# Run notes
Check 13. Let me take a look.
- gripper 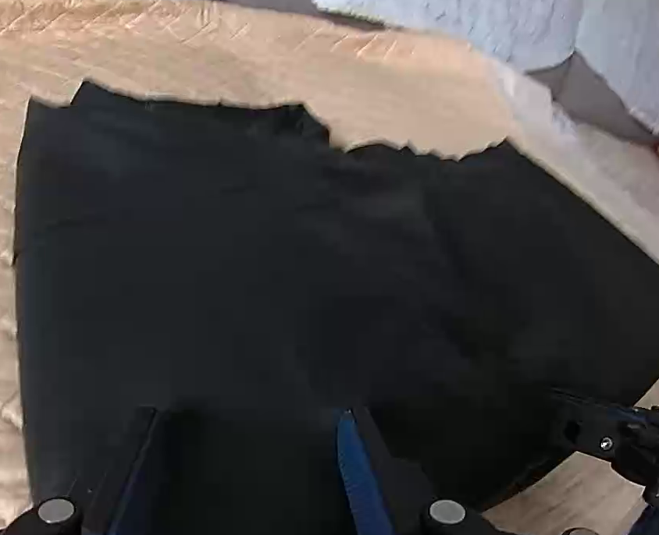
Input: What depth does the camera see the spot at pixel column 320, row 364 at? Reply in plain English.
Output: That's 6.4 in.
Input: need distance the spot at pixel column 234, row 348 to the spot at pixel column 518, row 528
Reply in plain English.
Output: Close to 5.4 in.
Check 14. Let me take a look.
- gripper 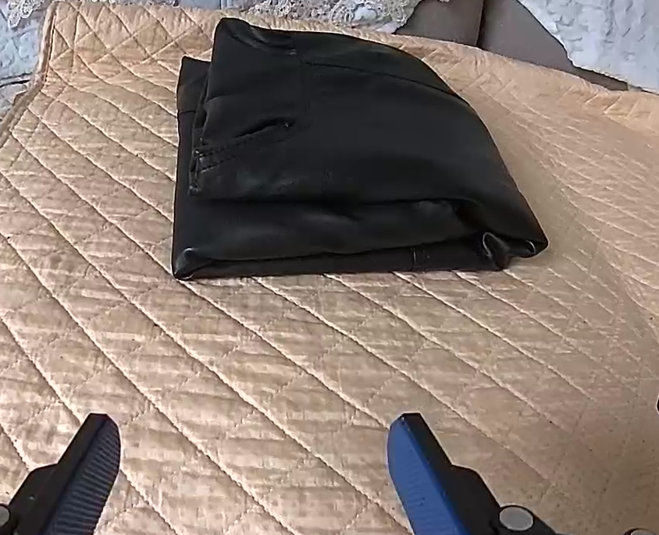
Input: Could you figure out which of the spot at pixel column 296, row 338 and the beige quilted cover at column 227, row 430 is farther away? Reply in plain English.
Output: That would be the spot at pixel column 296, row 338.
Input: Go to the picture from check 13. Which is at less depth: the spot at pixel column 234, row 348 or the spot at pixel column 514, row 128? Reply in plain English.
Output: Should be the spot at pixel column 234, row 348.
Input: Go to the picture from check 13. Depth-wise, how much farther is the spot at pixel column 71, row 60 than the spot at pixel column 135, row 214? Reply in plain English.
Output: Estimated 6.6 in.
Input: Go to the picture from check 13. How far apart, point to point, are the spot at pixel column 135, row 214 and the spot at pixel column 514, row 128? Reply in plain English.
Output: The distance is about 19.0 in.
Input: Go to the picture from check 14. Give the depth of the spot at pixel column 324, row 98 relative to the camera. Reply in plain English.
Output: The camera is 11.8 in from the spot at pixel column 324, row 98.
